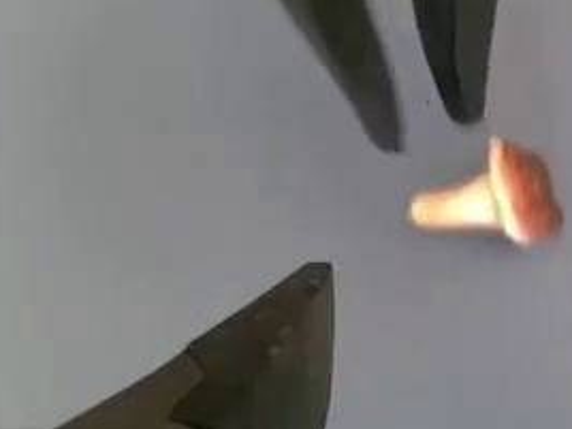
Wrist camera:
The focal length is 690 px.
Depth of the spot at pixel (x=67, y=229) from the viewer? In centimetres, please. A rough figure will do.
19 centimetres.
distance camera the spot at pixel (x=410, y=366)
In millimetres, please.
165 millimetres.
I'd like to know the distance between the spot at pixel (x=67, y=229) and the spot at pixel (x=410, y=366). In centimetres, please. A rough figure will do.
10 centimetres.
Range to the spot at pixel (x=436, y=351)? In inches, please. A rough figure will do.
7 inches.
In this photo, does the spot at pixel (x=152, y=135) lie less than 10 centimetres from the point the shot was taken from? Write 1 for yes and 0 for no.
0
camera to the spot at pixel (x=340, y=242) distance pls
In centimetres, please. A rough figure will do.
18 centimetres.
